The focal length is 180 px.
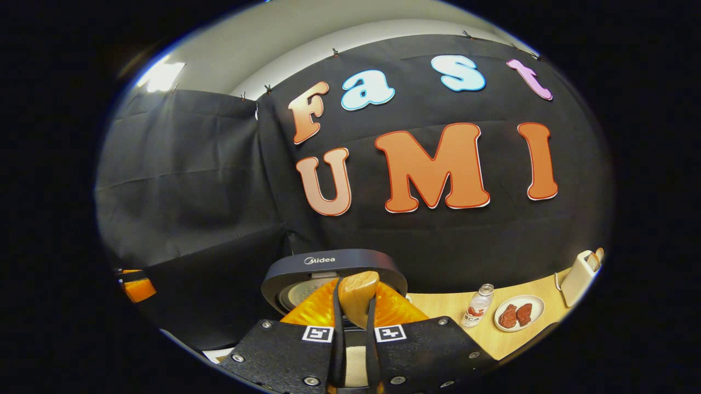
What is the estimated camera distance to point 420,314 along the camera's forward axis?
0.080 m

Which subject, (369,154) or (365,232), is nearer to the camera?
(369,154)

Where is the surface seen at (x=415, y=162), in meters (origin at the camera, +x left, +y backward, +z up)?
(-0.210, -0.547, 0.142)

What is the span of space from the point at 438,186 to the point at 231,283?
0.974 metres

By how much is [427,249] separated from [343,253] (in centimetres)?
47.9

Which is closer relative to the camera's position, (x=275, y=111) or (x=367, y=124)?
(x=367, y=124)

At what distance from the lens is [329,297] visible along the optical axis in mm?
106

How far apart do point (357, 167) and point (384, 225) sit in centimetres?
27.1

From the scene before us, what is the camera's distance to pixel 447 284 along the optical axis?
55.0cm

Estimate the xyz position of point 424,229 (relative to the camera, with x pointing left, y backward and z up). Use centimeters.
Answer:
(-25.2, -57.5, -11.5)

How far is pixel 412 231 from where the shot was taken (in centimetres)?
59.8

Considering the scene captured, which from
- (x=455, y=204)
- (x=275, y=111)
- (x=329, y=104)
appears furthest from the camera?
(x=275, y=111)

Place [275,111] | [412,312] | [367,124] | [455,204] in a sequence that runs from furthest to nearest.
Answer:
[275,111] → [367,124] → [455,204] → [412,312]

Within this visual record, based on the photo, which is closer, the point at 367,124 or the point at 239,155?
the point at 367,124

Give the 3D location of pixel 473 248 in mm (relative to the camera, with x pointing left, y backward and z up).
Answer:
(-427, -495, -193)

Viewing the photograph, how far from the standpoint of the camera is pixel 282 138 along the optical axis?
88.6cm

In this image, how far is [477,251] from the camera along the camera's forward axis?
0.487 m

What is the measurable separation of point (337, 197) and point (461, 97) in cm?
68.1

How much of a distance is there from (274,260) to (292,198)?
1.329 feet

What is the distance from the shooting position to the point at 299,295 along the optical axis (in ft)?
0.761

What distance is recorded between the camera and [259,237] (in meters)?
0.790

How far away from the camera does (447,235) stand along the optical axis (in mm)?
537

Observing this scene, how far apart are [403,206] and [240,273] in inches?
31.54
